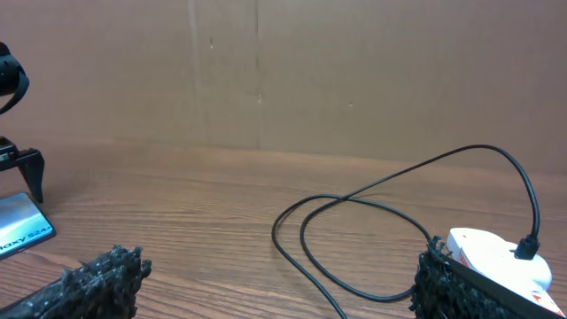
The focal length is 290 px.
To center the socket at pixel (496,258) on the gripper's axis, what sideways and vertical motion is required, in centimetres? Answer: right by 21cm, down by 13cm
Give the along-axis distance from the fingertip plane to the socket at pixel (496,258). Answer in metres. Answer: 0.14m
